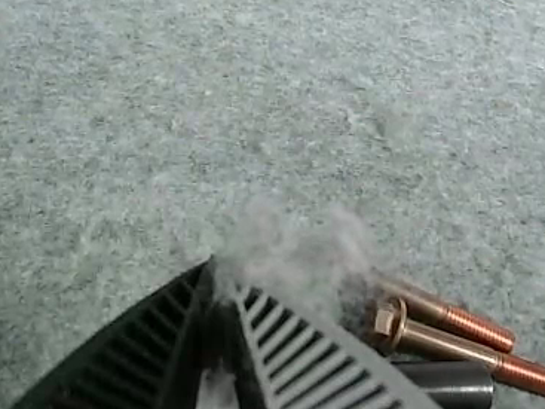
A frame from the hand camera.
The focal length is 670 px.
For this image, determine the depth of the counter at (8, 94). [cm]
Depth: 26.6 cm.
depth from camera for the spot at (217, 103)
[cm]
It's roughly 29.1 cm from the lens.
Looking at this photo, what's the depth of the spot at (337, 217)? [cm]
Approximately 26.2 cm.
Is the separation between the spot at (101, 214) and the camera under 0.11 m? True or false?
False.
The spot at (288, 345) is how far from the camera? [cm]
I'd say 10.8 cm.
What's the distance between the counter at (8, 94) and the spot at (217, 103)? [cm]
approx 8.6 cm
